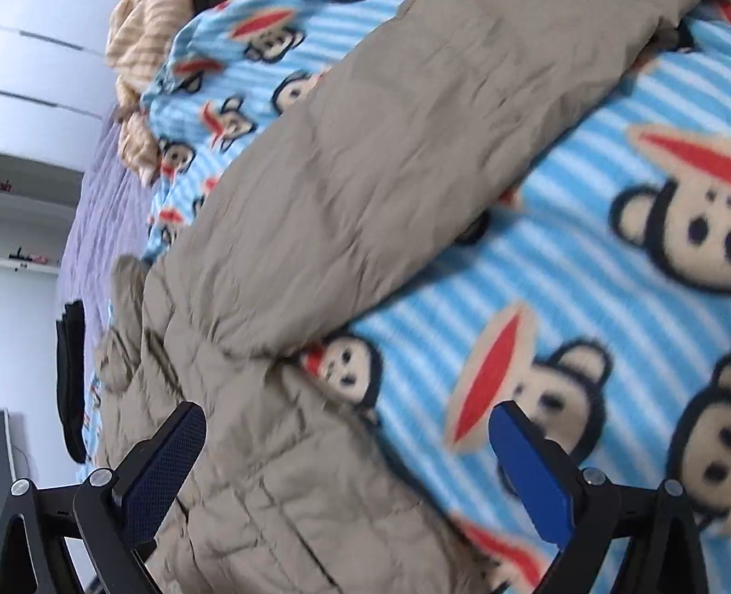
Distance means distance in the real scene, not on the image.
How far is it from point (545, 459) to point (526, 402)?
0.069 meters

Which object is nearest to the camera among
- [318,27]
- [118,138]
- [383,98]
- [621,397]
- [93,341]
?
[621,397]

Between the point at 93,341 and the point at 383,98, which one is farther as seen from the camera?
the point at 93,341

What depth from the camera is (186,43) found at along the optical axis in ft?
0.828

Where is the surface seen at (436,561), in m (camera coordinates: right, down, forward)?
(0.038, 0.131, 0.127)

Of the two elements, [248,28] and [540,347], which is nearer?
[540,347]

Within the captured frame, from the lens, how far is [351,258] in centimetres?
16.7

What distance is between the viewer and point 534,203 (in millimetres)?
124

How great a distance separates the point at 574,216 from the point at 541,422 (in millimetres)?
88

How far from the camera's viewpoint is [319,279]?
17.7cm

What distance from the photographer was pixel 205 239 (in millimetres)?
255

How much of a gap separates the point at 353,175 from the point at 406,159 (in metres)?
0.034

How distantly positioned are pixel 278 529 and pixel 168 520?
0.218 metres

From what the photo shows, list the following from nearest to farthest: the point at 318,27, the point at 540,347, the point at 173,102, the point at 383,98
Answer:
the point at 540,347 < the point at 383,98 < the point at 318,27 < the point at 173,102

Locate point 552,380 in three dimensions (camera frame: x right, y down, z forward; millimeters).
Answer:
(82, 35, 127)

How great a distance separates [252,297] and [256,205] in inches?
2.47

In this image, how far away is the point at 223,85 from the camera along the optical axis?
0.290 metres

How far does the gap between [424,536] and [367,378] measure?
93mm

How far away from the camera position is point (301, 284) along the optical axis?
0.603 feet

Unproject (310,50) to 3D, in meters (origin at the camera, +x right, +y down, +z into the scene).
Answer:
(-0.043, -0.210, 0.227)

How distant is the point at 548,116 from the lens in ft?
0.358

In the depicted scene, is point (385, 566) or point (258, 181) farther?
point (258, 181)

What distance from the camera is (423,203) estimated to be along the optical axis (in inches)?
5.53
